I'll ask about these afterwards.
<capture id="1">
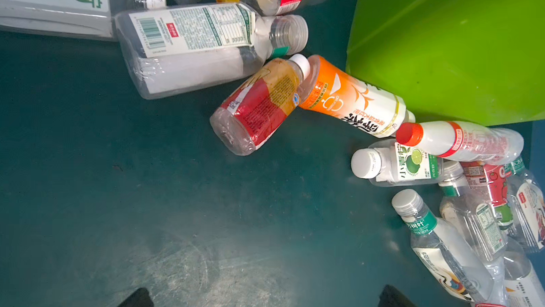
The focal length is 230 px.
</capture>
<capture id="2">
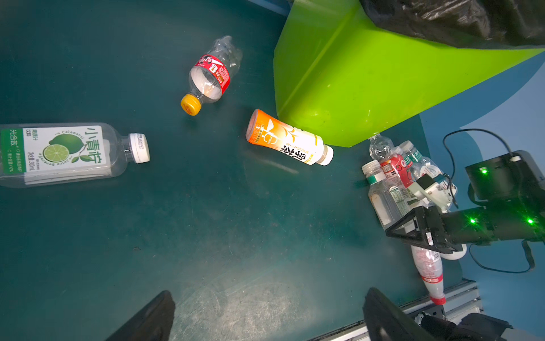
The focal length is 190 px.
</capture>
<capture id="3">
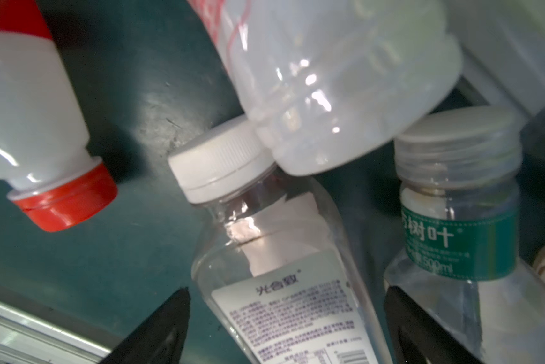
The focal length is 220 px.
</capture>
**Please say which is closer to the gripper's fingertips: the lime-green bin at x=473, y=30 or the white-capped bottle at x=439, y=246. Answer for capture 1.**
The lime-green bin

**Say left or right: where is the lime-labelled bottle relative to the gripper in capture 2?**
Left

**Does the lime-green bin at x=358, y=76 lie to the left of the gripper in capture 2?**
No

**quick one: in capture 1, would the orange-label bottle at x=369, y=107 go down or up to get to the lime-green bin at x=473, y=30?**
Up

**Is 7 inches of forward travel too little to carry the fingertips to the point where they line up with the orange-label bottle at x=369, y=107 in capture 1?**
Yes

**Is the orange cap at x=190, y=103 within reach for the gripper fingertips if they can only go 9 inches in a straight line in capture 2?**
No

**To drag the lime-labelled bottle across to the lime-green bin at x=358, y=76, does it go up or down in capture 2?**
Up

